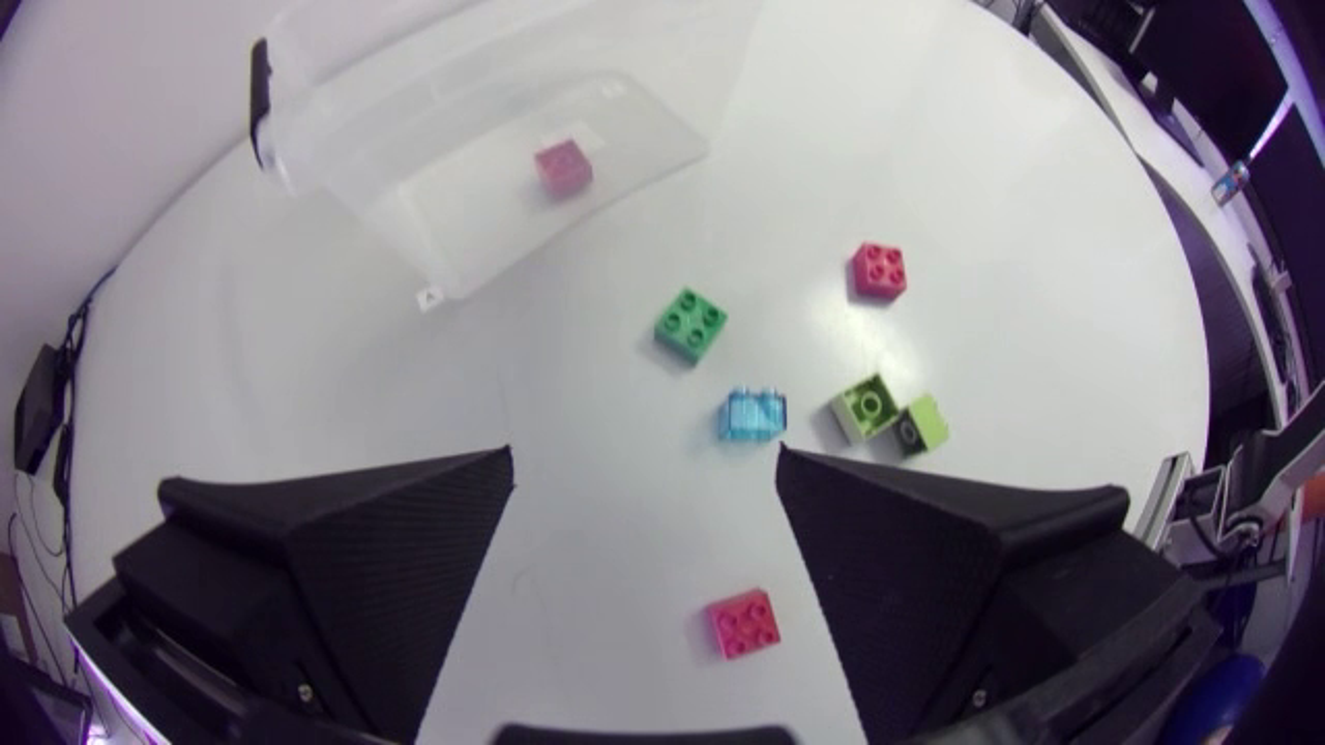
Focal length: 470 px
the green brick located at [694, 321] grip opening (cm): 3.3
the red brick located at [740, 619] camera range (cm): 20.8
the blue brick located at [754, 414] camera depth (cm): 23.9
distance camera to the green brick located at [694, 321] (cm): 27.0
